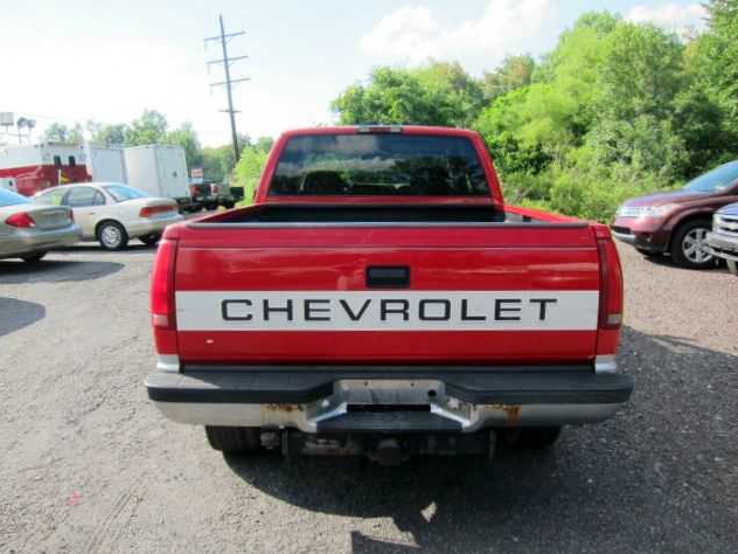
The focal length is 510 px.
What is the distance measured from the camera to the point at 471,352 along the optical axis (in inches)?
93.5

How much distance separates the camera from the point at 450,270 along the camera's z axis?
7.53ft

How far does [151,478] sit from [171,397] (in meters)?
1.09

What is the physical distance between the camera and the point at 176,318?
7.69 feet

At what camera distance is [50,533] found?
2619 millimetres

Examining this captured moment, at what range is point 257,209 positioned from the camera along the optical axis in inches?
159

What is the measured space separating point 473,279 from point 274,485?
1708 millimetres

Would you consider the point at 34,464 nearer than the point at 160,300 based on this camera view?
No

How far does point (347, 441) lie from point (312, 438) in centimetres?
17

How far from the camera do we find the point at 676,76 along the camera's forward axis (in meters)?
19.7

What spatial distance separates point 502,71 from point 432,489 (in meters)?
74.8

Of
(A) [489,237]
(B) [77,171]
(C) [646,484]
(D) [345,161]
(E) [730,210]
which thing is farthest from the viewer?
(B) [77,171]

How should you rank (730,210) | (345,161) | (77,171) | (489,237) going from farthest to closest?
(77,171)
(730,210)
(345,161)
(489,237)

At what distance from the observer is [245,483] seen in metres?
3.00

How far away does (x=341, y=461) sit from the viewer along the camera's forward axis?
10.6 ft

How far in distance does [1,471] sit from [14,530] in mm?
703

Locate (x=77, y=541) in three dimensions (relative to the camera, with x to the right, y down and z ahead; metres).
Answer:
(-1.45, 1.32, 2.55)

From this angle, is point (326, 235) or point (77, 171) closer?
point (326, 235)

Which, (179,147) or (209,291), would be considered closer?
(209,291)

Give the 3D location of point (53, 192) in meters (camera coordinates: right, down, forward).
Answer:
(-7.28, -1.95, 11.83)

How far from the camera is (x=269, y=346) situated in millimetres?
2378

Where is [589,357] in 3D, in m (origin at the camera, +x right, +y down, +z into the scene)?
(1.02, 0.37, 2.38)

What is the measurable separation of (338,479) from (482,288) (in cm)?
152
